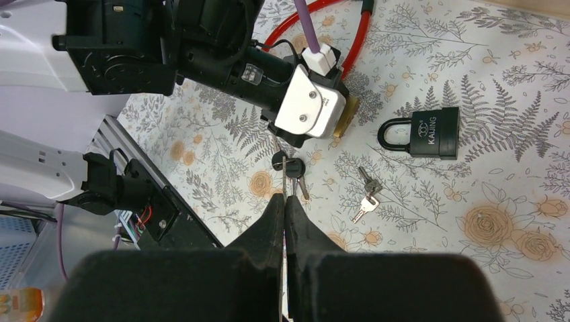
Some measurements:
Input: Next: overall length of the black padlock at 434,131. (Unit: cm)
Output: close to 8.8 cm
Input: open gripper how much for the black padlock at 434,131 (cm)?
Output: It's about 5.2 cm across.
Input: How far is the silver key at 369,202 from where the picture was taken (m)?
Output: Close to 0.356 m.
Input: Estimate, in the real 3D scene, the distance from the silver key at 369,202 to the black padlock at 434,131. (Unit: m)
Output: Around 0.111 m.
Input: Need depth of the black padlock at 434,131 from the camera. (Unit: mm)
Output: Looks like 315 mm.
